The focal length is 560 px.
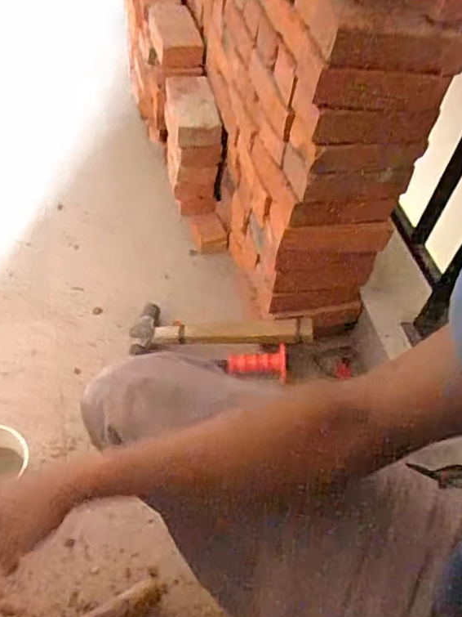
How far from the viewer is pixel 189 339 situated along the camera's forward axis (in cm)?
91.2

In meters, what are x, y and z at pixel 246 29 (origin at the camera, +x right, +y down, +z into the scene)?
(0.020, -0.386, 0.802)

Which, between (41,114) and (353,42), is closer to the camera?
(353,42)

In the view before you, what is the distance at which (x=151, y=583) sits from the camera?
0.702m

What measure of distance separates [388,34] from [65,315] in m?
0.652

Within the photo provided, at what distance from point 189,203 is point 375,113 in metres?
0.527

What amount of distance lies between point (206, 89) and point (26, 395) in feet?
1.998

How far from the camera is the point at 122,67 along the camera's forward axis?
4.339ft

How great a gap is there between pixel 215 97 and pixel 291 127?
344 millimetres

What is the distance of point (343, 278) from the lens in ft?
2.870

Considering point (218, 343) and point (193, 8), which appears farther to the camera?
point (193, 8)

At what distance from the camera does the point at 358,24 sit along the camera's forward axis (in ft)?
1.889

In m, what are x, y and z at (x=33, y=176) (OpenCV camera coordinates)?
(-0.544, -0.362, 1.551)

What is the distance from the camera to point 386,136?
708 millimetres

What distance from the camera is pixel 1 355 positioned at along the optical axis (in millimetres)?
914

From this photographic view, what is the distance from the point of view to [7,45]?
1.447m

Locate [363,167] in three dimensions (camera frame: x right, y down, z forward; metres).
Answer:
(0.169, -0.179, 0.737)

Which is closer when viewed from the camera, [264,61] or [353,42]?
[353,42]

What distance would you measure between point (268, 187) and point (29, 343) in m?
0.466

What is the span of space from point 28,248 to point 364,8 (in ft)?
2.336

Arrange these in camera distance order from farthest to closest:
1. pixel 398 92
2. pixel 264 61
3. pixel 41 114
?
pixel 41 114 > pixel 264 61 > pixel 398 92

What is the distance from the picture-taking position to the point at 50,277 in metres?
1.024

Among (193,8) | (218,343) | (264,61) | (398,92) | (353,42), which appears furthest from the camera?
(193,8)
